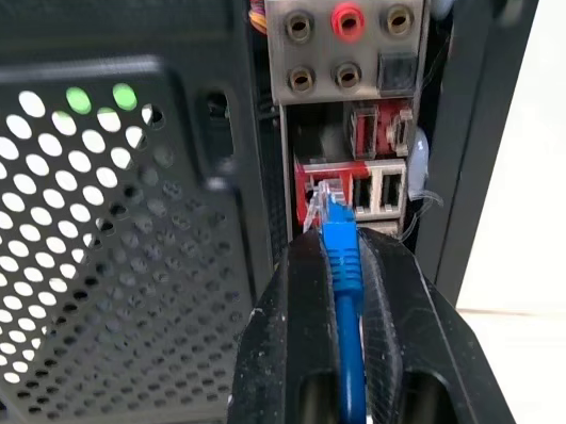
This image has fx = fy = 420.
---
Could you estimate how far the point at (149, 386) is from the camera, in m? about 0.182 metres
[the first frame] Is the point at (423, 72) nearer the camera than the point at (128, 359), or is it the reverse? the point at (423, 72)
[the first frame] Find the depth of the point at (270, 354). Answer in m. about 0.062 metres
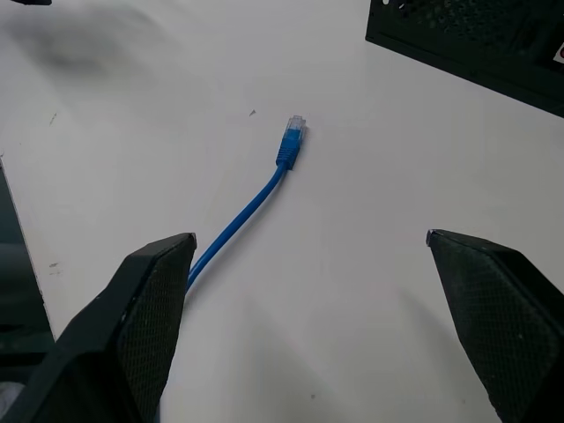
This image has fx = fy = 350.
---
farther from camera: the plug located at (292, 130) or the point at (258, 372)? the plug located at (292, 130)
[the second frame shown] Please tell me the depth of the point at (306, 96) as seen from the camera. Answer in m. about 0.257 metres
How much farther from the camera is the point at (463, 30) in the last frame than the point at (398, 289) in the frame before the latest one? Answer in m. 0.171 metres
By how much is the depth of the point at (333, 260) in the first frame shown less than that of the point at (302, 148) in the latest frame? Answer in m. 0.140 metres
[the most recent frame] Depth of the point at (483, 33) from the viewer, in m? about 0.233 metres
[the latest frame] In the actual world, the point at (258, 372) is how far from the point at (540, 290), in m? about 0.107 metres
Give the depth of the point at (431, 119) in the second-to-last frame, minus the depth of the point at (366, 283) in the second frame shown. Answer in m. -0.040 metres
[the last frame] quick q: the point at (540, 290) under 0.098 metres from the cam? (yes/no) yes
